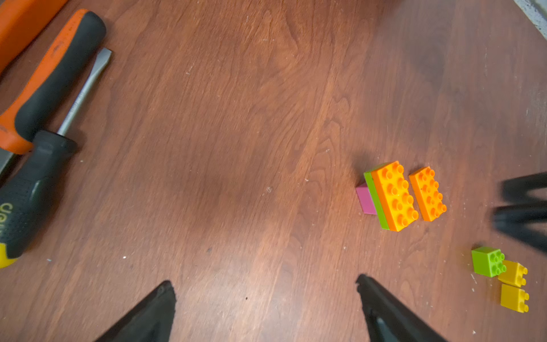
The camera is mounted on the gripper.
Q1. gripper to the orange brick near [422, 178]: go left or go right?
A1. Looks like right.

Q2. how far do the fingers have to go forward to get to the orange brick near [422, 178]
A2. 158 mm or so.

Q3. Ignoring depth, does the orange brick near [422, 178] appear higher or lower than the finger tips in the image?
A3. In the image, the orange brick near [422, 178] appears higher than the finger tips.

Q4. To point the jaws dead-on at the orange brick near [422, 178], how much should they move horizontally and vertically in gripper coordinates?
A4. Move 200 mm right and 27 mm down.

